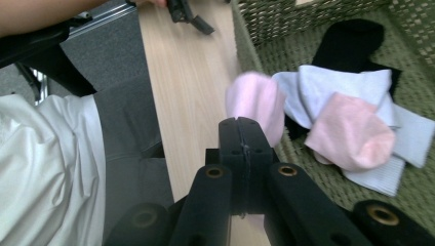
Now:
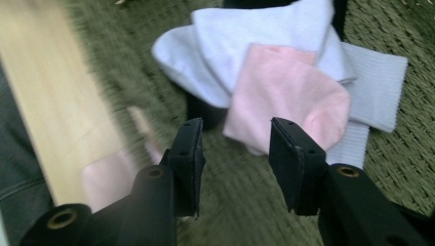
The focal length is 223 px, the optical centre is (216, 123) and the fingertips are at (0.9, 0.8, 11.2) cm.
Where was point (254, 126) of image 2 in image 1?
[328, 143]
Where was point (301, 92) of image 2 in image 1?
[364, 128]
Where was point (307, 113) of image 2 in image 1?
[364, 142]
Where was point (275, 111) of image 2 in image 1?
[345, 136]
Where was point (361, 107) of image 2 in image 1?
[401, 146]
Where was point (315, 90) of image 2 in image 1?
[372, 129]
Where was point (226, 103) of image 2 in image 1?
[308, 125]
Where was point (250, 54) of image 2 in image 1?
[334, 99]
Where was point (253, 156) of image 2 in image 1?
[320, 164]
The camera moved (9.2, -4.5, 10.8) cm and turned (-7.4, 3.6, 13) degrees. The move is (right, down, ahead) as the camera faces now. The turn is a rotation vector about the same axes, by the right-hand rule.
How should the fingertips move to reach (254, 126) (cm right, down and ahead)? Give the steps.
Match in image 1: (328, 143)
Lens distortion: small
Without the rotation = (328, 143) rotated by (7.4, -3.6, -13) degrees = (310, 91)
Shift in x = 310 - 254 = 56 px
Pixels from centre = 310 - 216 = 94 px
Depth = (focal length · move right - pixels from centre · move ahead) / shift = (223 · 9.2 - 94 · 10.8) / 56 = (2051.6 - 1015.2) / 56 = 1036.4 / 56 = 18.5 cm
Right of the camera = (x - centre x) · depth / focal length = (254 - 216) · 18.5 / 223 = 3.2 cm
Down from the camera = (y - centre y) · depth / focal length = (126 - 123) · 18.5 / 223 = 0.2 cm
Offset = (right, down, depth) - fingertips = (3.2, 0.2, 18.5) - (0.9, 0.8, 11.2) = (2.3, -0.6, 7.3) cm
Would the fingertips close on that exact spot? no
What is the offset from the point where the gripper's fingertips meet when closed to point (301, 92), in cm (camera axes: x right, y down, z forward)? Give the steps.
Match in image 1: (364, 128)
Lens distortion: small
Without the rotation = (364, 128) rotated by (7.4, -3.6, -13) degrees = (341, 69)
Shift in x = 341 - 301 = 40 px
Pixels from centre = 341 - 216 = 125 px
Depth = (focal length · move right - pixels from centre · move ahead) / shift = (223 · 9.2 - 125 · 10.8) / 40 = (2051.6 - 1350) / 40 = 701.6 / 40 = 17.5 cm
Right of the camera = (x - centre x) · depth / focal length = (301 - 216) · 17.5 / 223 = 6.7 cm
Down from the camera = (y - centre y) · depth / focal length = (92 - 123) · 17.5 / 223 = -2.4 cm
Offset = (right, down, depth) - fingertips = (6.7, -2.4, 17.5) - (0.9, 0.8, 11.2) = (5.8, -3.2, 6.3) cm
Would the fingertips close on that exact spot? no
